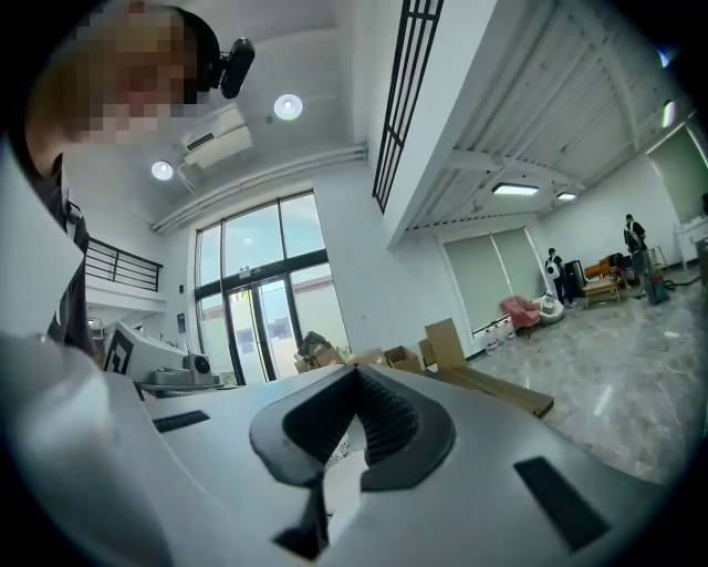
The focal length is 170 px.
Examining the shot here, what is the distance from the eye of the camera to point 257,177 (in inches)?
124.25

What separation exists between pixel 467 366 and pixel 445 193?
9.735 ft

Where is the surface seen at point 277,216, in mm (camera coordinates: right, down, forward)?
(-1865, -1581, 3664)

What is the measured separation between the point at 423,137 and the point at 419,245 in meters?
2.313

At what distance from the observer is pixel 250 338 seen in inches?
121.67

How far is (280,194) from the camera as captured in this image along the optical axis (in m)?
3.605

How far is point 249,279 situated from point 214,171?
125.55 inches

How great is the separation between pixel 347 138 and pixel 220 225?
400.9 centimetres

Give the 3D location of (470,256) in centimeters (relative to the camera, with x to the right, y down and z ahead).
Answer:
(271.7, -61.0, 345.5)

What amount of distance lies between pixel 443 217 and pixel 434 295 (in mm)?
1554

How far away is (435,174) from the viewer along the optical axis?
141.1 centimetres

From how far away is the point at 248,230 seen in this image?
3.608 metres

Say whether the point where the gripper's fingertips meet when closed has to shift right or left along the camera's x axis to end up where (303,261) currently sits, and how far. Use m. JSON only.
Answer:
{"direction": "left", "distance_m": 1.075}

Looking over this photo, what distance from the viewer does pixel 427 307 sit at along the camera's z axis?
3021mm

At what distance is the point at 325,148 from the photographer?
11.717 ft

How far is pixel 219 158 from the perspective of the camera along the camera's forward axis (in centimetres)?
256.5

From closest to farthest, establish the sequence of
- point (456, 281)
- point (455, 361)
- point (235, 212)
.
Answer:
point (455, 361), point (456, 281), point (235, 212)

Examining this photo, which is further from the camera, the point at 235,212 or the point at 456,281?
the point at 235,212

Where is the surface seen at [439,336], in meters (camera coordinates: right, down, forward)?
(1.552, 0.983, 2.800)

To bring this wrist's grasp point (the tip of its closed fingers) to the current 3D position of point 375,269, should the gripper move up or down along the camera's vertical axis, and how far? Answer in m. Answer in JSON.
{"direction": "up", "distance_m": 0.295}

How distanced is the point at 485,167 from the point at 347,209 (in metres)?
2.600

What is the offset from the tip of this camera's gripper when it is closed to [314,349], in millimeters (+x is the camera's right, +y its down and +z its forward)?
(-617, 990, 2362)

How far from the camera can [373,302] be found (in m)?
3.044

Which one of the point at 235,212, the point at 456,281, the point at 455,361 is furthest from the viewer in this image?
the point at 235,212

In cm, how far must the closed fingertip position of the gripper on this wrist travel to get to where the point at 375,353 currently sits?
252.2

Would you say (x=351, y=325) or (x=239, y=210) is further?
(x=239, y=210)

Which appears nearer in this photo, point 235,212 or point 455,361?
point 455,361
